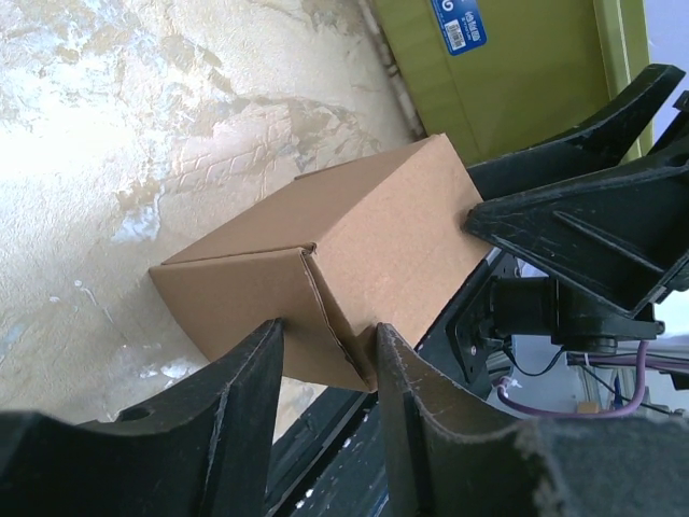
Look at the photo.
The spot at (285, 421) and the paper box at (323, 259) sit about 15.1 centimetres from each other.
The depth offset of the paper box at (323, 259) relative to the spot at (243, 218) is -8.1 centimetres.
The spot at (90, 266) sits 17.1 centimetres from the camera.
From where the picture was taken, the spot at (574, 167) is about 22.5 centimetres away.
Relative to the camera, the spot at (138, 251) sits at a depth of 18.7 centimetres.
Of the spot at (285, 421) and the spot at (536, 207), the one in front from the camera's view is the spot at (536, 207).
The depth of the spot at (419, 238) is 17.0 centimetres.
